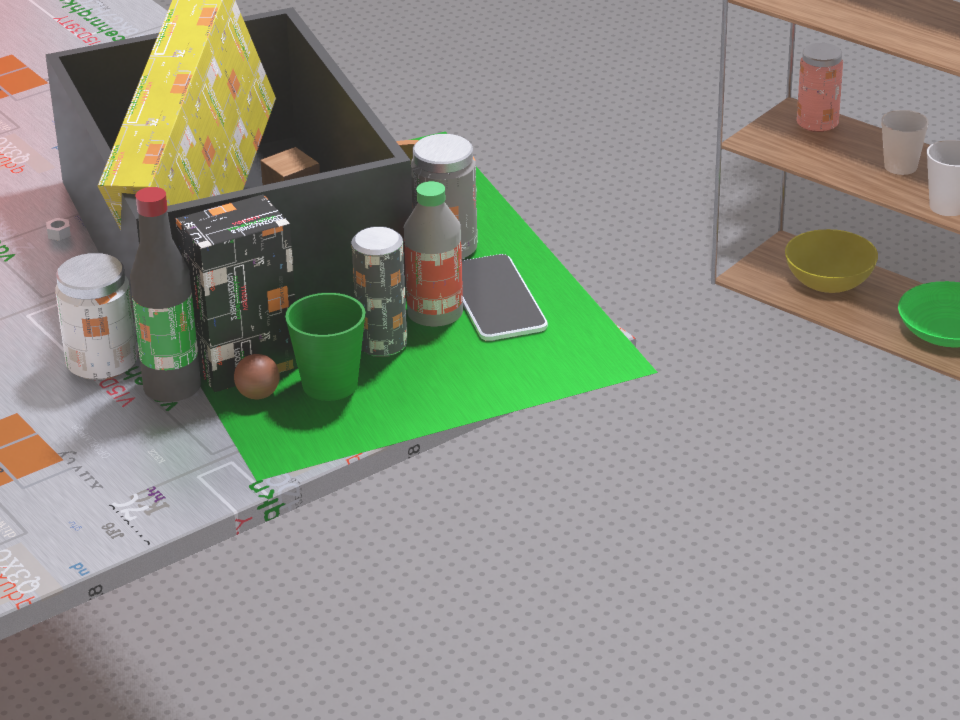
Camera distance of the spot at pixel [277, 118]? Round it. 2.9 metres
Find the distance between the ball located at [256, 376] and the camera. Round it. 2.5 metres
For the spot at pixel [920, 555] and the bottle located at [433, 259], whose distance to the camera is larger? the spot at pixel [920, 555]
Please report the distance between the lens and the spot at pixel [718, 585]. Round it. 3.7 metres
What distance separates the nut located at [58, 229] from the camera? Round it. 2.7 metres
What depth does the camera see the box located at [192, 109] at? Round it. 2.6 metres
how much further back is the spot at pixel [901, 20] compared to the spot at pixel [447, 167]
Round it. 1.4 metres
